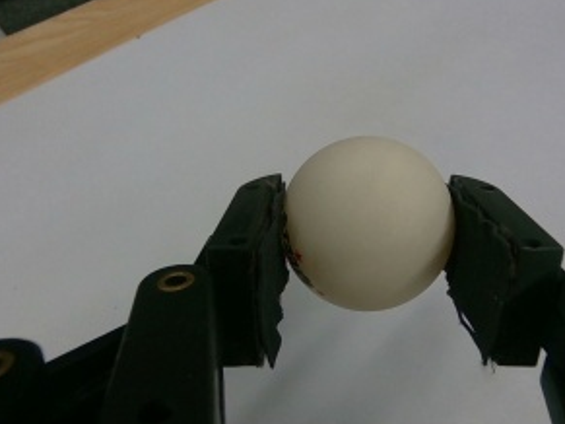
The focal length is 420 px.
Hit the white ball sideways toward the nearest side edge of the frame. Which way is that, right or left?
right
Would the test x > width / 2 evaluate to true for the white ball?
yes
